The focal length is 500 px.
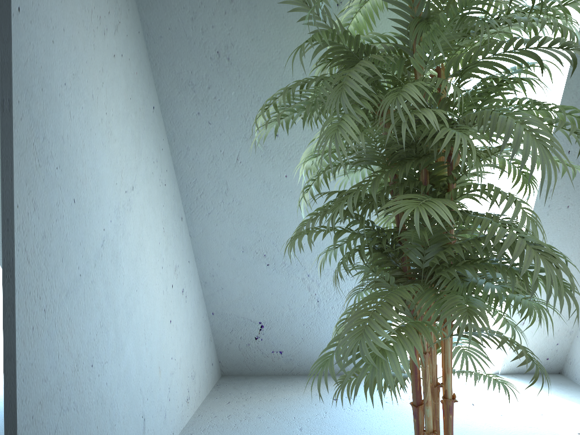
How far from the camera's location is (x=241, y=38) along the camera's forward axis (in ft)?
6.90

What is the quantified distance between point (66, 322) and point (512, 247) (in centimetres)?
120

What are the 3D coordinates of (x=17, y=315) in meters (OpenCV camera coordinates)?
(-0.65, 0.23, 1.21)

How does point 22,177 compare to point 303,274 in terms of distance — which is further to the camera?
point 303,274

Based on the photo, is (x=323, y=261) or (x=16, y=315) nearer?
(x=16, y=315)

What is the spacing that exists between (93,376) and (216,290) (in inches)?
54.6

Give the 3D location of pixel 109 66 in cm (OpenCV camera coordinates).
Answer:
(-63, -53, 177)

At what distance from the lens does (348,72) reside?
1278 millimetres

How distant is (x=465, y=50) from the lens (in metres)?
1.56

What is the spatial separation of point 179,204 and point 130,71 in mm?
787

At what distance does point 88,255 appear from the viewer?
157cm

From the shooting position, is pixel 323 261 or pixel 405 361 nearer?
pixel 405 361

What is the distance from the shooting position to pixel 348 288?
9.49 feet

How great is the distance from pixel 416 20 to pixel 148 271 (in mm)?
1400

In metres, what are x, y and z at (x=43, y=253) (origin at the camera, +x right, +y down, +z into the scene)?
(-0.65, 0.09, 1.33)

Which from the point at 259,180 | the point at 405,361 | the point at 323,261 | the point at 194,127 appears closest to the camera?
the point at 405,361

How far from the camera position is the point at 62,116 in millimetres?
1438

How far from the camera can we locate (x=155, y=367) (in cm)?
214

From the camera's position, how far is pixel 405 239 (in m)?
1.51

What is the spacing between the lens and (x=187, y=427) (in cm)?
252

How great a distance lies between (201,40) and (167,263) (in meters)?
1.01

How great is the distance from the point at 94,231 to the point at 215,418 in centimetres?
144

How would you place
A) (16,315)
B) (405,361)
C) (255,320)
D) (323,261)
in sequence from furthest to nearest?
(255,320)
(323,261)
(16,315)
(405,361)
